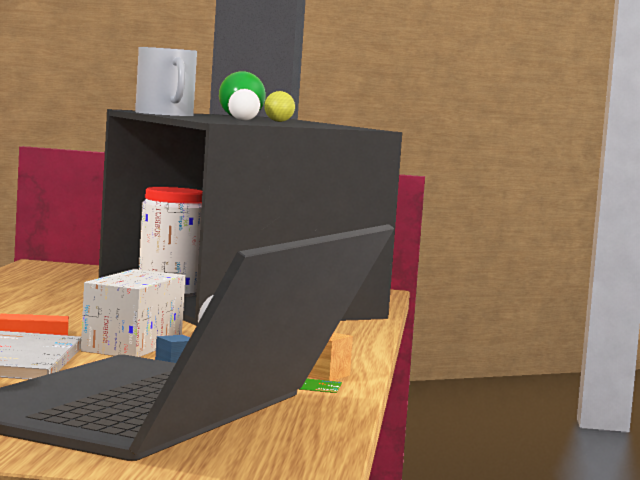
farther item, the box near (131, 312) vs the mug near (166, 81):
the mug
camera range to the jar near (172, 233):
1.9 m
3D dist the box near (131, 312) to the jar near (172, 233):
0.4 m
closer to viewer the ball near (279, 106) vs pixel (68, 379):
pixel (68, 379)
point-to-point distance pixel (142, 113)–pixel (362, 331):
0.4 m
